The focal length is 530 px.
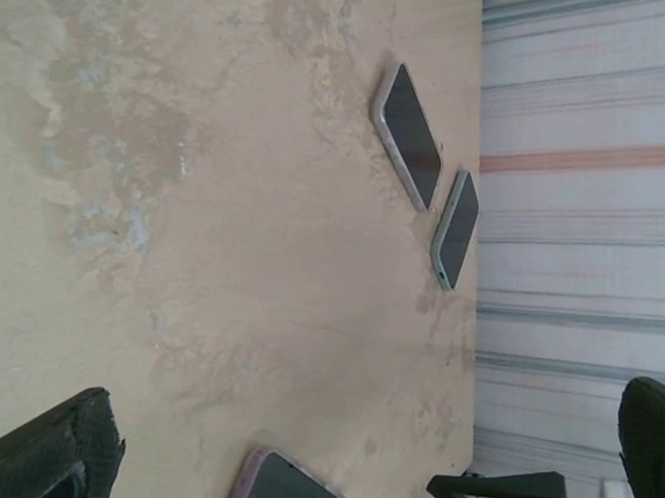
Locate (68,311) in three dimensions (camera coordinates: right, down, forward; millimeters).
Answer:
(-110, 26, 225)

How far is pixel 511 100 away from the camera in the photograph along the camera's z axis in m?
0.776

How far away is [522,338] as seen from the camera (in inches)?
30.35

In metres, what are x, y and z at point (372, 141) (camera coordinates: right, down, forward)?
(0.035, -0.094, 0.452)

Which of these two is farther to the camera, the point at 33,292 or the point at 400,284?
the point at 400,284

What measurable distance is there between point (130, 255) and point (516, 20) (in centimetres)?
72.9

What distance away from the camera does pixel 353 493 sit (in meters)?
0.442

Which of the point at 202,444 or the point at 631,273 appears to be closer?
the point at 202,444

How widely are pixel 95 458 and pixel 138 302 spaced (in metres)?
0.172

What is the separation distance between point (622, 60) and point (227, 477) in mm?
720

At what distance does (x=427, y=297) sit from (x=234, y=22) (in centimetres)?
36.5

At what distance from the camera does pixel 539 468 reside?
0.760 m

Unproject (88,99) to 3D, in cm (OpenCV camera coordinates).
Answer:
(-10.5, -6.5, 22.8)

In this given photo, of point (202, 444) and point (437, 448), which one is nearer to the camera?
point (202, 444)

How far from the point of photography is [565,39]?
2.408 feet

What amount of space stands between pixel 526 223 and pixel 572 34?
0.282 m

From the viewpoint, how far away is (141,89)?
0.251 metres

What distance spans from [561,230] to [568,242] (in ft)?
0.065

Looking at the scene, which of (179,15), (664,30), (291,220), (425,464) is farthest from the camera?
(664,30)

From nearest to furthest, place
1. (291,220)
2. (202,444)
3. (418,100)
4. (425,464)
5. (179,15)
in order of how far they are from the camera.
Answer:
(179,15) → (202,444) → (291,220) → (418,100) → (425,464)

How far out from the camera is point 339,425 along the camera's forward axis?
1.380ft

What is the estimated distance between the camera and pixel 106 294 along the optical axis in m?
0.240

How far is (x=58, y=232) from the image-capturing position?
22.0 cm
